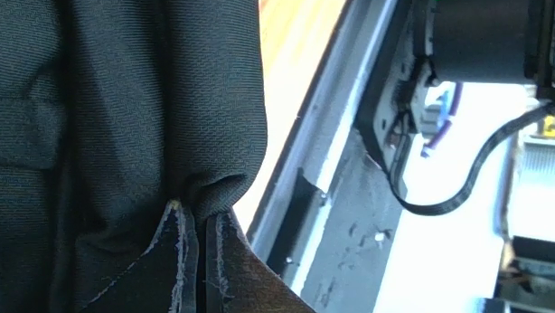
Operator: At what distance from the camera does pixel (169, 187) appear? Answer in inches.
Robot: I'd estimate 5 inches.
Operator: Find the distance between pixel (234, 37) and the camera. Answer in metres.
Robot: Approximately 0.14 metres.
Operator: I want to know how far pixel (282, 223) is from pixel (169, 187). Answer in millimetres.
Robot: That's roughly 136 millimetres.
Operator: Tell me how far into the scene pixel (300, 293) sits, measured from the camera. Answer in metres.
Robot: Its depth is about 0.27 metres.
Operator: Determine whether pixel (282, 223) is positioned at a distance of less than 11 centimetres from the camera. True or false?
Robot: false
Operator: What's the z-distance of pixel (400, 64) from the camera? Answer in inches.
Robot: Around 13 inches.
